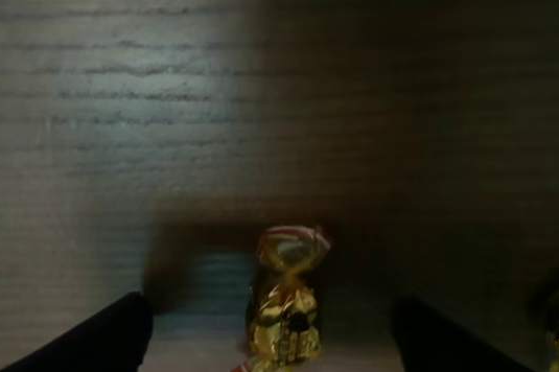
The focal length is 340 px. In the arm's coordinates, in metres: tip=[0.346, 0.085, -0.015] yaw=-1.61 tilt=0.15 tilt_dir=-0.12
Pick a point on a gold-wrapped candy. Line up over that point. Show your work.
Gold-wrapped candy: pixel (286, 303)
Going straight down, the gripper lands at: (277, 296)
Gap right in the picture ≈ 0.002 m
Gap up in the picture ≈ 0.008 m, after correcting for the viewing angle (in raw pixels, the point is below the landing spot)
Picture right, in the arm's axes = (cos(yaw), sin(yaw)) = (cos(-1.61), sin(-1.61)) = (-0.039, -0.999)
Picture up, in the arm's axes = (-sin(yaw), cos(yaw)) = (0.999, -0.039)
Move = gap right × picture right + gap up × picture up = 0.002 × (-0.039, -0.999) + 0.008 × (0.999, -0.039) = (0.008, -0.002) m
Target = tip + move = (0.346, 0.085) + (0.008, -0.002) = (0.354, 0.083) m
Distance to move = √(0.008² + (-0.002)²) = 0.008 m
Lined up before the move (within 0.02 m)? 0.008 < 0.02, so yes
